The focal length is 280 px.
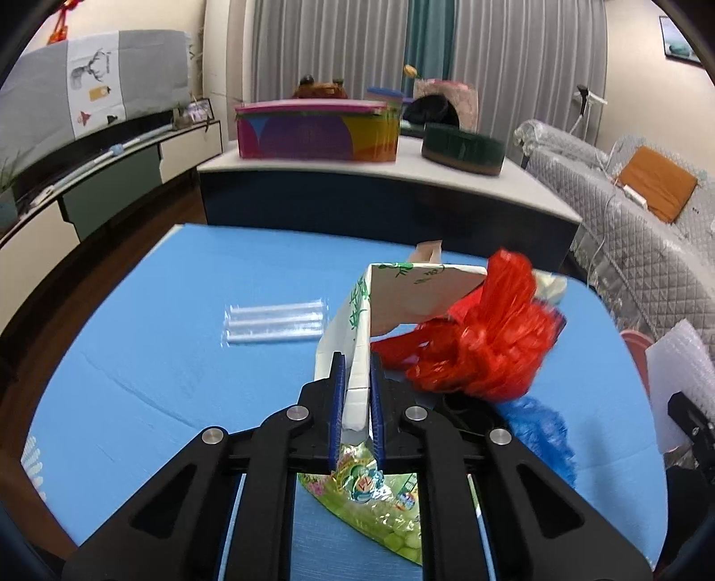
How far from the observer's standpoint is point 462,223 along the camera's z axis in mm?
343

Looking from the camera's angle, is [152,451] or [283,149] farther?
[283,149]

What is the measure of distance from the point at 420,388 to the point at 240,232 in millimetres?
336

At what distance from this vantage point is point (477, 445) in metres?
0.067

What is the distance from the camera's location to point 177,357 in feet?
0.695

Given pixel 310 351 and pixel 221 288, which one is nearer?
pixel 310 351

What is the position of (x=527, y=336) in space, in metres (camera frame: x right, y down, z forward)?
(0.110, 0.030, 0.154)

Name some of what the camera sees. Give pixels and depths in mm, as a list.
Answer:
- flattened white carton (402, 295): 156 mm
- low cabinet (380, 197): 341 mm
- green snack packet (380, 505): 133 mm
- blue bag (541, 425): 140 mm
- red plastic bag (483, 349): 157 mm

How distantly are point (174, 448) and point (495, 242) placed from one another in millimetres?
432

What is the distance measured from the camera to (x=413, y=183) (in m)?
0.323

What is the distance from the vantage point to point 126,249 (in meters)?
0.938

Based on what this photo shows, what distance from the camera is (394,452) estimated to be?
0.065 meters

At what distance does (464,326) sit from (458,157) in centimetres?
30.2

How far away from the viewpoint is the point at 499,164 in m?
0.373

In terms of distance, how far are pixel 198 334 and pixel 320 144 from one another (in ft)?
0.938

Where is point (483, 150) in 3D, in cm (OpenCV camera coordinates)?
(19.0, -21.3, 34.7)

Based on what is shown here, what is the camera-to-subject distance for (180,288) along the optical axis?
28.2 centimetres

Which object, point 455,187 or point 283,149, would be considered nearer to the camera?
point 455,187
